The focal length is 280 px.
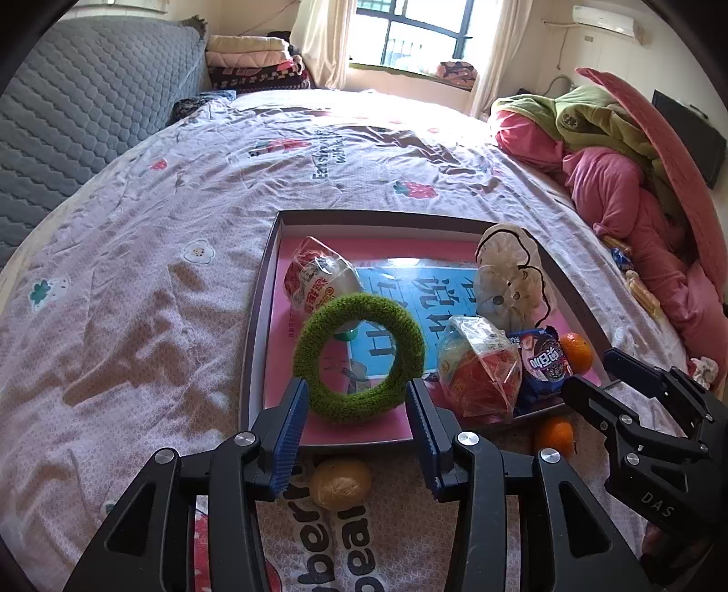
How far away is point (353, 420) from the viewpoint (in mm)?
150

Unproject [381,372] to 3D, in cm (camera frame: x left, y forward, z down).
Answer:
(-1.5, 18.9, 4.1)

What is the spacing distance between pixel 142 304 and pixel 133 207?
22.4 cm

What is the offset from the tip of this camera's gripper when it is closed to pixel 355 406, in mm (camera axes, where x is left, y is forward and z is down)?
(2, 20, 17)

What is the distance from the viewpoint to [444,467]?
6.8 centimetres

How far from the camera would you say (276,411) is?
0.092m

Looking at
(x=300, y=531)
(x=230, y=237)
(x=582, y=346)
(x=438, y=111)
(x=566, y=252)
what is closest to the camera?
(x=300, y=531)

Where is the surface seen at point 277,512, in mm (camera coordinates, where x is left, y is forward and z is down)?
(45, 120, 109)

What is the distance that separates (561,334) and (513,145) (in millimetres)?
813

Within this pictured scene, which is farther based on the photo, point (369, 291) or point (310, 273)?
point (369, 291)

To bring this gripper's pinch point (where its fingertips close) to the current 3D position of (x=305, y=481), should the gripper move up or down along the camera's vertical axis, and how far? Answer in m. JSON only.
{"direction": "down", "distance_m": 0.062}

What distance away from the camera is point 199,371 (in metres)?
0.172

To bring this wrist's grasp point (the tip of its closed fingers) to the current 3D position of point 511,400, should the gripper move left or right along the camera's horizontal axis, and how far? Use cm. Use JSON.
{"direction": "right", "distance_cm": 7.9}

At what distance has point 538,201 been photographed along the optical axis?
1.562ft

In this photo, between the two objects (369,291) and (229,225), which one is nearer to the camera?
(369,291)

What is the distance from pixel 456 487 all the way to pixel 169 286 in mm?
250

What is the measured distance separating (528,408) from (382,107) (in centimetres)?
105.7

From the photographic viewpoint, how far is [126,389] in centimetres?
15.1

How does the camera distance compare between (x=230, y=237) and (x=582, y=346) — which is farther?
(x=230, y=237)

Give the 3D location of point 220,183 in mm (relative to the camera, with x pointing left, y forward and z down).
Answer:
(198, 335, -184)

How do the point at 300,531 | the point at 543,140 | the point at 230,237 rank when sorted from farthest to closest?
the point at 543,140 → the point at 230,237 → the point at 300,531

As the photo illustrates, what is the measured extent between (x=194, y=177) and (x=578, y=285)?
1.912 feet

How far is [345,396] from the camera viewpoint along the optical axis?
15.4cm

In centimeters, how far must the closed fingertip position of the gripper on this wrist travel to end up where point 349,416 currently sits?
2.9

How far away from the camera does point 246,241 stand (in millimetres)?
266

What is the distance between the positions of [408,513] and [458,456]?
0.302ft

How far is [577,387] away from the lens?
12.1 cm
